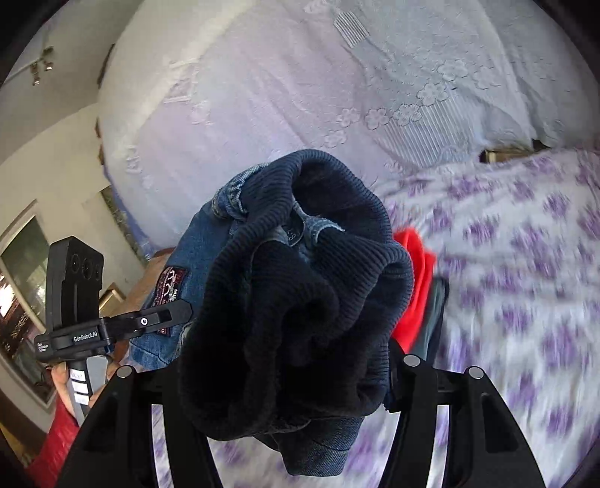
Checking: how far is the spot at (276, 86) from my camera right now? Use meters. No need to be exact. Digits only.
0.39
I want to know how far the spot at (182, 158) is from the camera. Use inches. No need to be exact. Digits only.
25
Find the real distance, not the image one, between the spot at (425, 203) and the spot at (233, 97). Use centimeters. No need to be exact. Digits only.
48
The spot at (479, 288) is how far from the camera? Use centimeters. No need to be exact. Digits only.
25
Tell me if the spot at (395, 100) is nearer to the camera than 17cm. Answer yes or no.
No
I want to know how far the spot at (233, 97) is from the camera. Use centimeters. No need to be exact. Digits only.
44
